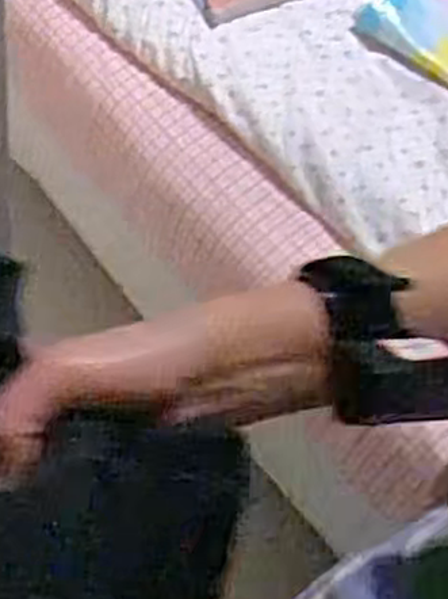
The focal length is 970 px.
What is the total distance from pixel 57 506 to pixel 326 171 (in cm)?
64.5

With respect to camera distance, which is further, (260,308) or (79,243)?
(79,243)

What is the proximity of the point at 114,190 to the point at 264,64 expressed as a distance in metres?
0.232

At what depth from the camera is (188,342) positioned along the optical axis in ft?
1.336

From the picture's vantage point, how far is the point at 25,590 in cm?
51.1

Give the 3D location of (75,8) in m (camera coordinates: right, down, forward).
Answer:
(-0.185, -0.363, 1.177)

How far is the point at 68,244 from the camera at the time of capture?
1113mm

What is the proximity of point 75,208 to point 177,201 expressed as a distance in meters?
0.123

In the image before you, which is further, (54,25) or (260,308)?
(54,25)

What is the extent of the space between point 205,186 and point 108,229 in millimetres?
125

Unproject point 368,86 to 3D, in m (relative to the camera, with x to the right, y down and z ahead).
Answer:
(0.168, -0.247, 1.127)

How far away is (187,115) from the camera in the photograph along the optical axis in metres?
1.125

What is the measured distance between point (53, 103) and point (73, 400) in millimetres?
814

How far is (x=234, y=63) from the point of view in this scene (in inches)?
44.64

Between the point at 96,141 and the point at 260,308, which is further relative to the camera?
the point at 96,141

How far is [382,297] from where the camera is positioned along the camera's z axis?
0.423 m

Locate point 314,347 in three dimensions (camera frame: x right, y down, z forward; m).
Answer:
(0.038, 0.020, 0.429)

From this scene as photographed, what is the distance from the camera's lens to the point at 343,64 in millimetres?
1143

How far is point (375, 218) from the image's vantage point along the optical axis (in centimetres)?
105.3

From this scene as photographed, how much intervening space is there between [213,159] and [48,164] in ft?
0.645

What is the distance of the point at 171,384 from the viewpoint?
15.78 inches
